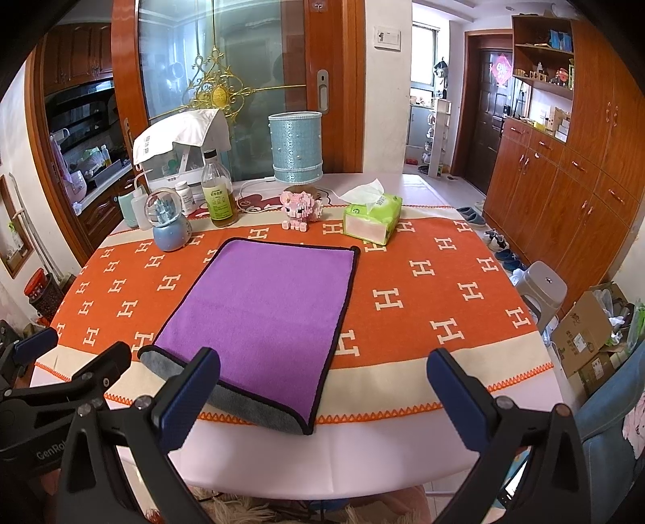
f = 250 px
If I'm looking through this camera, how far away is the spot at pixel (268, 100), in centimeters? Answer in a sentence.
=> The depth of the spot at pixel (268, 100) is 66.2 cm.
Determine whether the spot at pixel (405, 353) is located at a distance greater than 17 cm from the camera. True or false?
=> true
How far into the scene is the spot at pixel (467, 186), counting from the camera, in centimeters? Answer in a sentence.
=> From the viewpoint of this photo, the spot at pixel (467, 186) is 262.9 cm away.
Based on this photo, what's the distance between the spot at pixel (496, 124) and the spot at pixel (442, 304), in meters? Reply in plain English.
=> Straight-line distance, the spot at pixel (496, 124) to the spot at pixel (442, 304): 2.978 m.
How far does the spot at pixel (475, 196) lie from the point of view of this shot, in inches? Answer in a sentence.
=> The camera is separated from the spot at pixel (475, 196) by 95.2 in.
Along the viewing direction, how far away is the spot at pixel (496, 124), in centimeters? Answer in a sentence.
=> The distance from the camera to the spot at pixel (496, 124) is 191.2 cm.
